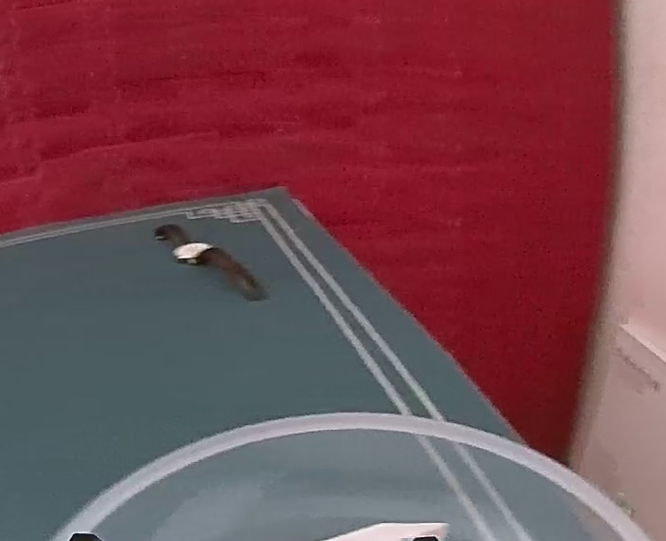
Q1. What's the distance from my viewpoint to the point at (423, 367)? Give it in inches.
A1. 13.2

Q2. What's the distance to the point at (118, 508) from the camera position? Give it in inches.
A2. 7.4

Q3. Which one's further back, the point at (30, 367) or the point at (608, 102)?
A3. point at (608, 102)

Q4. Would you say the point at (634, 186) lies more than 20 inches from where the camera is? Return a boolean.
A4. True

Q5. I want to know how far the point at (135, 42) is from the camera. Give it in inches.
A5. 23.0

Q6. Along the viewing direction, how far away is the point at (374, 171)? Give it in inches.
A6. 28.0

